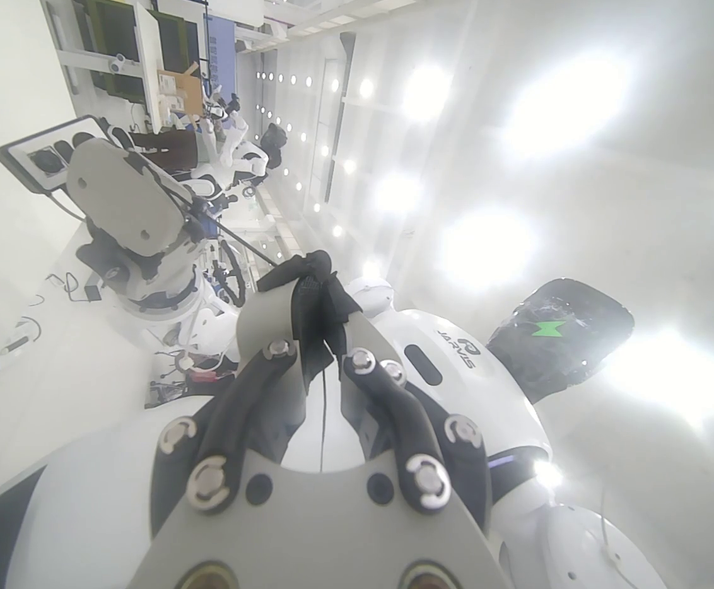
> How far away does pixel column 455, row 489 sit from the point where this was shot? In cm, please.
6.8 cm
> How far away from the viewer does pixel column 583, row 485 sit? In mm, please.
3006 mm
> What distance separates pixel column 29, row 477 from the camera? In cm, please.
26.9 cm
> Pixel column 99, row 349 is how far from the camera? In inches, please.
73.0 in
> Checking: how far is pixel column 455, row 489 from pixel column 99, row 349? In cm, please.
263.3 cm
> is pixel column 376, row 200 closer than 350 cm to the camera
no
